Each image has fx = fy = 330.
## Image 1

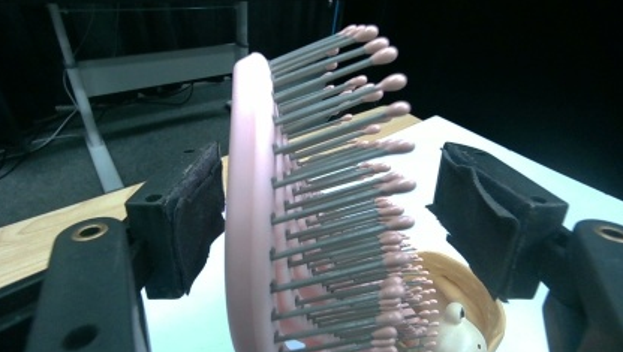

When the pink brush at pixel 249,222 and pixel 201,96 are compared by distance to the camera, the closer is the pink brush at pixel 249,222.
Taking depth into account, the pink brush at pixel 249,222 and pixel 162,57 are 5.4 ft apart.
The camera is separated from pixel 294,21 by 7.4 ft.
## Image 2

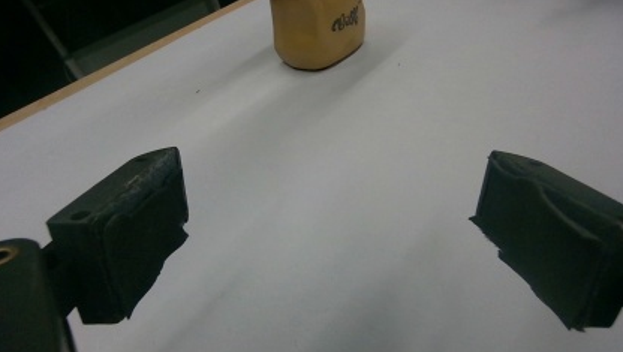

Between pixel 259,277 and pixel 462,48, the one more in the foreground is pixel 259,277.
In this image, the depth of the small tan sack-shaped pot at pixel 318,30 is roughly 0.8 ft.
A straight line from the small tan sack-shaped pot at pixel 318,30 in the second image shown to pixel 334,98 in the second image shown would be 0.2 ft long.
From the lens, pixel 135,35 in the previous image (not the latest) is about 4.9 ft away.
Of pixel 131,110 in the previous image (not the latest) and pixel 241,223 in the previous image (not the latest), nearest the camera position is pixel 241,223 in the previous image (not the latest).
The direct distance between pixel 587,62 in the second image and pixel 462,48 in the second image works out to 0.3 ft.
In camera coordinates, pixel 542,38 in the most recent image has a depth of 0.8 ft.
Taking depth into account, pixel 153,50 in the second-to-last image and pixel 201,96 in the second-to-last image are 1.4 ft apart.
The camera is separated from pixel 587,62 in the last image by 0.7 ft.
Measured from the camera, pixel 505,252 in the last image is 0.3 ft away.
